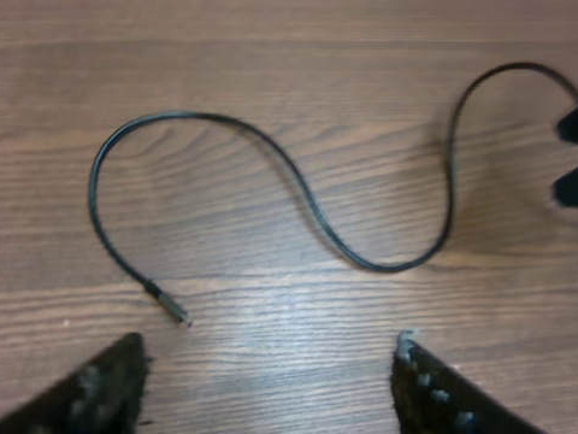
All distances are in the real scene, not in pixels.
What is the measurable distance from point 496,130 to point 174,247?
30.7 centimetres

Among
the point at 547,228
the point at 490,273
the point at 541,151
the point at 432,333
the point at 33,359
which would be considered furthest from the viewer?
the point at 541,151

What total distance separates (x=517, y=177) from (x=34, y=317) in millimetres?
397

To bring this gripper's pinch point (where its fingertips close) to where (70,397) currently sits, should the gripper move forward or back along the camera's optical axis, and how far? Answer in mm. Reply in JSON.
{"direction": "back", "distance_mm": 34}

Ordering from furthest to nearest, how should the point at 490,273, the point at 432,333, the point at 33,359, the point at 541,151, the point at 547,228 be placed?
the point at 541,151
the point at 547,228
the point at 490,273
the point at 432,333
the point at 33,359

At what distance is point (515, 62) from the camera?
0.403m

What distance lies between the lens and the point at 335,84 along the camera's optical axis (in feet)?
1.161

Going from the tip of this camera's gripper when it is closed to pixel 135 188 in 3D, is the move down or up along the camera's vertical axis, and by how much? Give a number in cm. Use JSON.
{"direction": "up", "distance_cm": 5.5}

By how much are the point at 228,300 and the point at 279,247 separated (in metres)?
0.054

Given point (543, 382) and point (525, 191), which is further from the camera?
point (525, 191)

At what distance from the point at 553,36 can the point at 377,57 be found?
0.210m

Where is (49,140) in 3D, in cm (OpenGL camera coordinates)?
(-18.3, 5.9, -29.1)

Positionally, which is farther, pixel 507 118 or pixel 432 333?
pixel 507 118

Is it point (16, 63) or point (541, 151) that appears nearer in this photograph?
point (16, 63)

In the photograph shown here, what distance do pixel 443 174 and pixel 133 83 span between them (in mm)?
274

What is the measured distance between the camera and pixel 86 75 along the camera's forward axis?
315 mm

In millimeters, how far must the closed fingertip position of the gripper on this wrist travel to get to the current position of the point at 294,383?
186

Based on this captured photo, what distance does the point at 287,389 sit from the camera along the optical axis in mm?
261

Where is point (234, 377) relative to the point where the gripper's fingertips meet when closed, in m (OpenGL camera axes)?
(-0.032, -0.073, -0.163)

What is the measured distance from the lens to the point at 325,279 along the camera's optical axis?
0.292 meters

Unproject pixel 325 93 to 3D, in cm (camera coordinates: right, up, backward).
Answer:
(3.2, 11.0, -34.9)

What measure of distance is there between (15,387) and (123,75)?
24.2 centimetres

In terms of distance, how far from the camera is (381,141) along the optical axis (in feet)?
1.121

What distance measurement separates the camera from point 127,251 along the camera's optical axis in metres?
0.273

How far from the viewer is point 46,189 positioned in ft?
0.912

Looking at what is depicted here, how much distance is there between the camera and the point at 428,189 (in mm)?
333

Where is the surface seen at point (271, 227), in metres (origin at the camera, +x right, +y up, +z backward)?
(-0.014, -0.008, -0.298)
